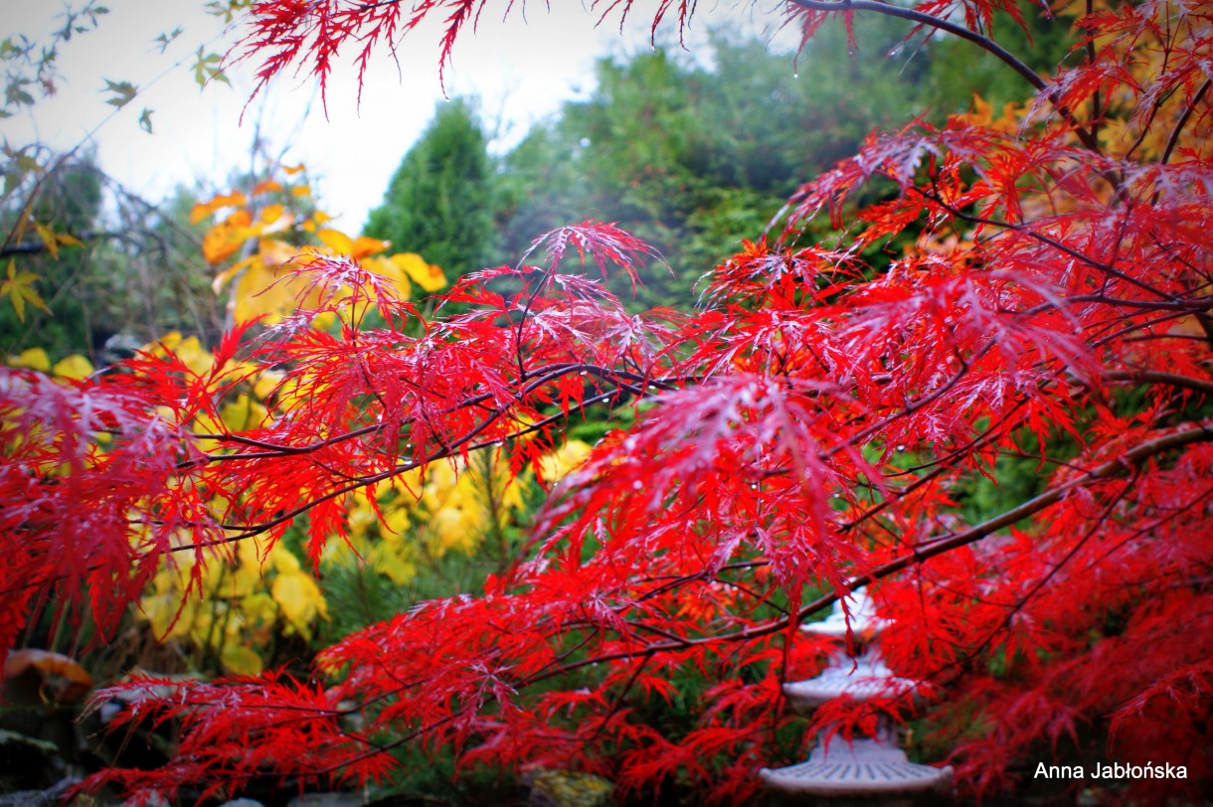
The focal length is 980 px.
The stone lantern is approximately 0.33 metres in width.
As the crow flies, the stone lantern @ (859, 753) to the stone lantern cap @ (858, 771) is 0.13 metres.
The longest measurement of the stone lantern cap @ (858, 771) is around 0.34 metres.
